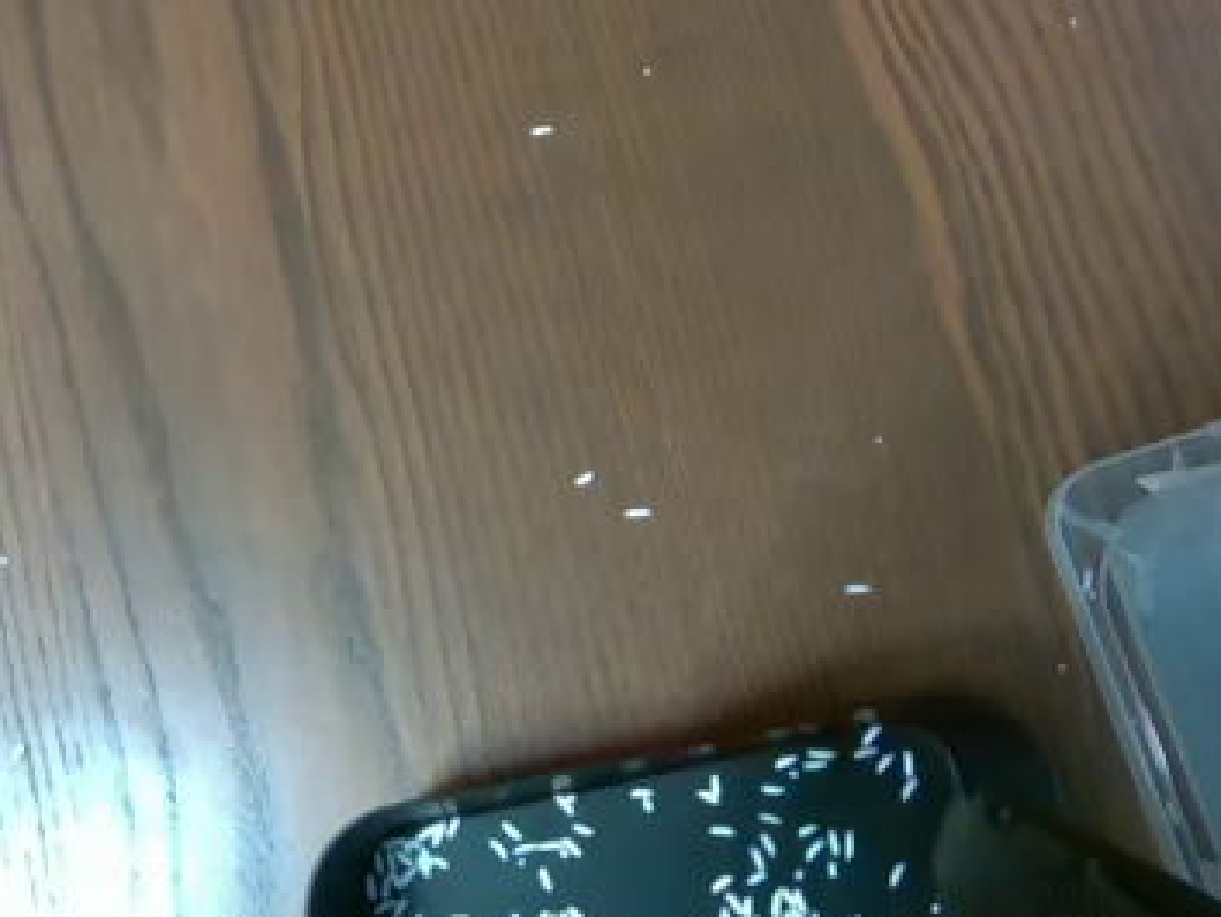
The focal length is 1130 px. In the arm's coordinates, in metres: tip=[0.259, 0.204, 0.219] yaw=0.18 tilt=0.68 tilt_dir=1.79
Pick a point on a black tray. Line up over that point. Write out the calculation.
Black tray: at (652, 873)
Going straight down, the gripper lands at: (464, 752)
Offset right in the image ≈ 0.052 m
Offset up in the image ≈ -0.032 m
Image right, in the arm's axes = (cos(yaw), sin(yaw)) = (cos(0.18), sin(0.18)) = (0.984, 0.179)
Image up, in the arm's axes = (-sin(yaw), cos(yaw)) = (-0.179, 0.984)
Move = offset right · image right + offset up · image up = 0.052 · (0.984, 0.179) + (-0.032) · (-0.179, 0.984) = (0.057, -0.022) m
Target = tip + move = (0.259, 0.204) + (0.057, -0.022) = (0.316, 0.182) m
Distance to move = √(0.057² + (-0.022)²) = 0.061 m
Lined up already (within 0.02 m)? 0.061 ≥ 0.02, so no
